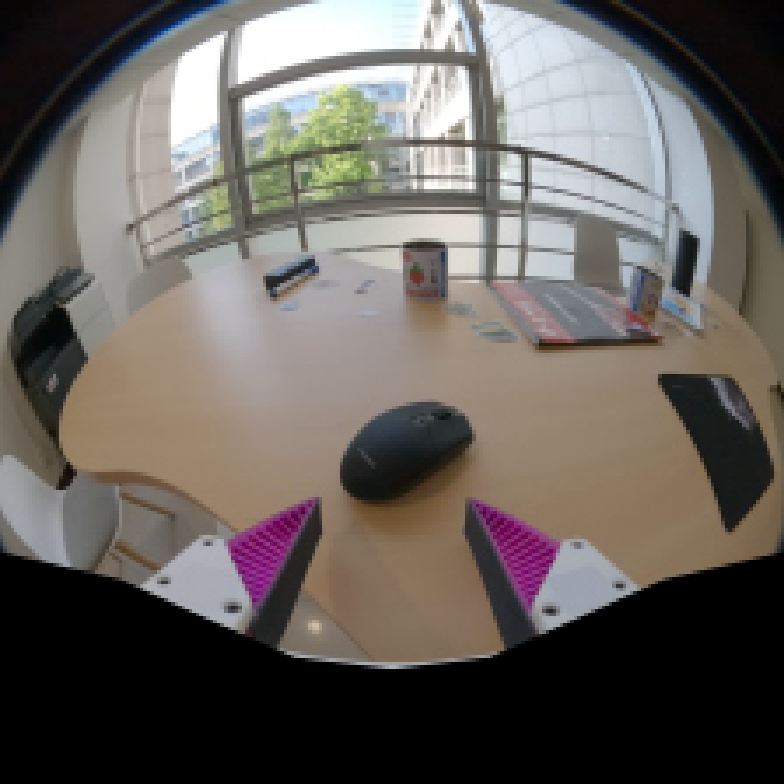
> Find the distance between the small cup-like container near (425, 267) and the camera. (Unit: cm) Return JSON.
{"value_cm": 42.4}
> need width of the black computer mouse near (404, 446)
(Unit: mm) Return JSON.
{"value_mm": 60}
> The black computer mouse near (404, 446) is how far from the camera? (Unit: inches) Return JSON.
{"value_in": 8.4}
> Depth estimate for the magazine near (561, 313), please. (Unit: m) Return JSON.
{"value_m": 0.407}
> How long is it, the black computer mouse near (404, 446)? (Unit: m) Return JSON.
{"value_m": 0.105}
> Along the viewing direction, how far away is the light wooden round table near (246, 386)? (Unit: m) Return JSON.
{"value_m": 0.331}
